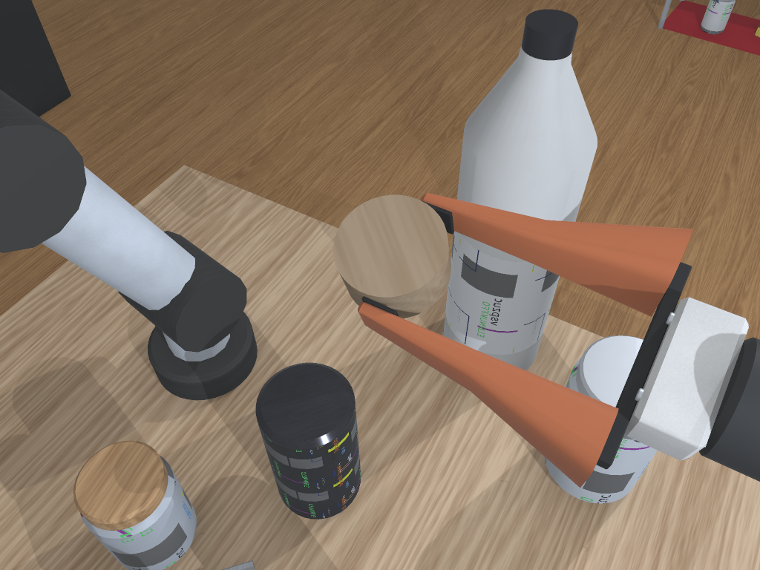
**Question:** The jar @ [135, 505] to the can @ [311, 439], how far?
[a] 12 cm
[b] 6 cm
[c] 3 cm
**Answer:** a

**Question:** what is distance of the jar @ [135, 505] to the camera
[a] 11 cm
[b] 26 cm
[c] 42 cm
[d] 17 cm
**Answer:** c

**Question:** Is it more than 90 cm from the camera to the can @ [311, 439]?
[a] Yes
[b] No
**Answer:** b

**Question:** Work out how far the surface at [269, 28] is from the camera's viewpoint.
[a] 930 cm
[b] 108 cm
[c] 221 cm
[d] 453 cm
**Answer:** c

**Question:** what depth is the bottle @ [523, 174] at
[a] 23 cm
[b] 136 cm
[c] 41 cm
[d] 75 cm
**Answer:** c

**Question:** The surface at [567, 412] and the surface at [601, 293]: how much farther off is the second one?
[a] 45 cm
[b] 11 cm
[c] 5 cm
[d] 22 cm
**Answer:** c

**Question:** Taking depth into account, what's the distance between the cylinder @ [394, 254] and the bottle @ [523, 174]?
[a] 28 cm
[b] 16 cm
**Answer:** b

**Question:** Which of these is closer to the viewer: the cylinder @ [394, 254] or the surface at [444, 151]?
[a] the cylinder @ [394, 254]
[b] the surface at [444, 151]
**Answer:** a

